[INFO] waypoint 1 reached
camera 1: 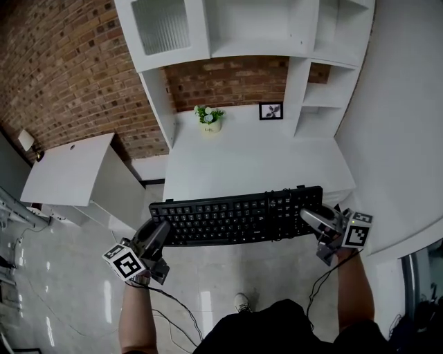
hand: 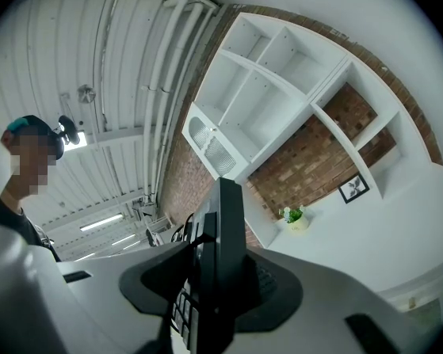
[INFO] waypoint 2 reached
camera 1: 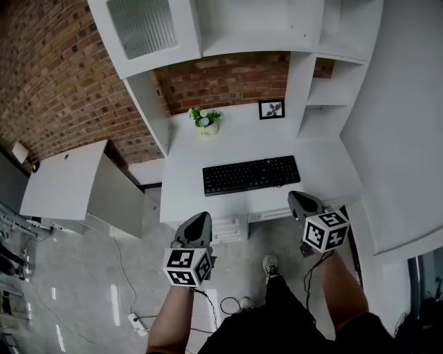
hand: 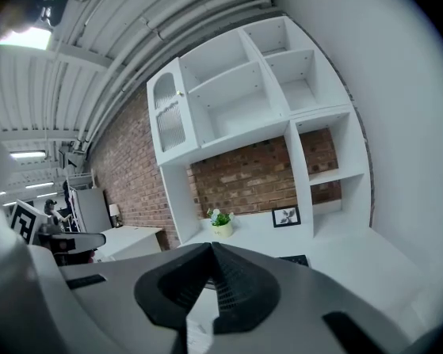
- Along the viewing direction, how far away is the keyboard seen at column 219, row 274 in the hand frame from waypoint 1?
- 6.8 cm.
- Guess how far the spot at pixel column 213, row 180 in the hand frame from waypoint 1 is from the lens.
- 140.8 cm.
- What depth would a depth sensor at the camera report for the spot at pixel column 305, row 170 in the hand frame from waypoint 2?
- 41.3 cm.
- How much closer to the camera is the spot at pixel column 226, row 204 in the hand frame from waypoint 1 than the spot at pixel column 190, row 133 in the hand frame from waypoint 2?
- 45.9 cm.
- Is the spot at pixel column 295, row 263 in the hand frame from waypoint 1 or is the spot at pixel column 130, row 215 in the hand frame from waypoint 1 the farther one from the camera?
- The spot at pixel column 130, row 215 in the hand frame from waypoint 1.
